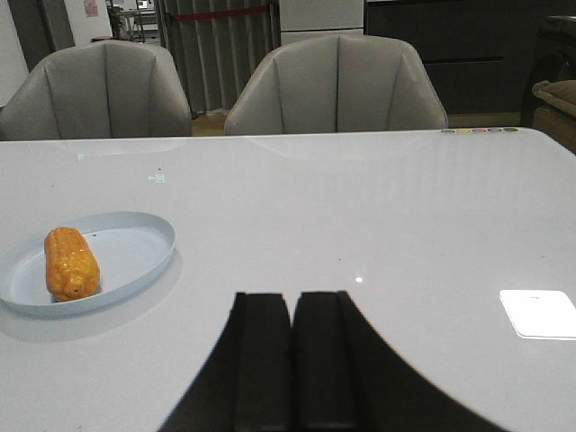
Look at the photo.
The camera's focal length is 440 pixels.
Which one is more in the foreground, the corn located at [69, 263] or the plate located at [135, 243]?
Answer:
That's the corn.
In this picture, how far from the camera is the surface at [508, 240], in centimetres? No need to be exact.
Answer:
I'd estimate 49 centimeters.
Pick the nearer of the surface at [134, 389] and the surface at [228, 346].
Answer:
I'd say the surface at [228, 346].
